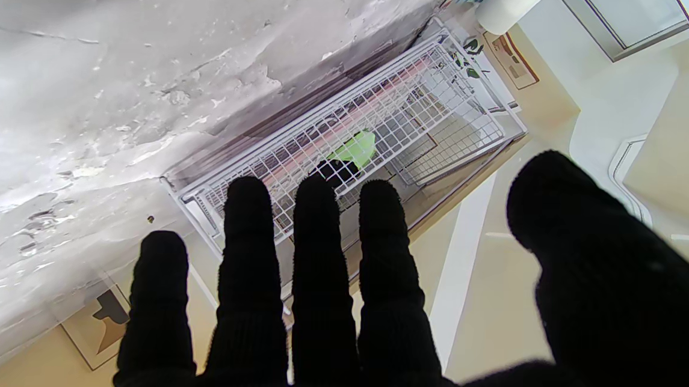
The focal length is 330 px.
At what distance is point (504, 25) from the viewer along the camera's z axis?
0.427 meters

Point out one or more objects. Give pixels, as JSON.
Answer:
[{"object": "white wire basket", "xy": [421, 85]}]

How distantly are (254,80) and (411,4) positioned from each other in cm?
17.5

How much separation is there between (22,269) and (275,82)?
255 mm

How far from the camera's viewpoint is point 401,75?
37.5 centimetres

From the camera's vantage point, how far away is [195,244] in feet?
1.758

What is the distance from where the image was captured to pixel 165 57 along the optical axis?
0.167 meters

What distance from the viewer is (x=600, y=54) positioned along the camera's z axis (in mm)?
773

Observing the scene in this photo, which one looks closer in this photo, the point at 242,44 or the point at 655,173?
the point at 242,44

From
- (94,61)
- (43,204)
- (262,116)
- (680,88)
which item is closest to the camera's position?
(94,61)

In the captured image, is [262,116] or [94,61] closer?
[94,61]

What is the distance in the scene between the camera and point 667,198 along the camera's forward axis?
75.1cm

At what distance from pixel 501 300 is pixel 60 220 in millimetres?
624

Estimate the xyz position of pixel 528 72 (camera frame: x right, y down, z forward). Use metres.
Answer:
(0.434, -0.287, 0.795)

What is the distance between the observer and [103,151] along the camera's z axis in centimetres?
19.9

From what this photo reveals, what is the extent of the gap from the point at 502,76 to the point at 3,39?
864 mm

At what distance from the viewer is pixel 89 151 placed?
0.619ft

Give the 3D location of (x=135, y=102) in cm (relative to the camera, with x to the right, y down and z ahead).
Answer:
(-11.6, -5.1, 18.1)
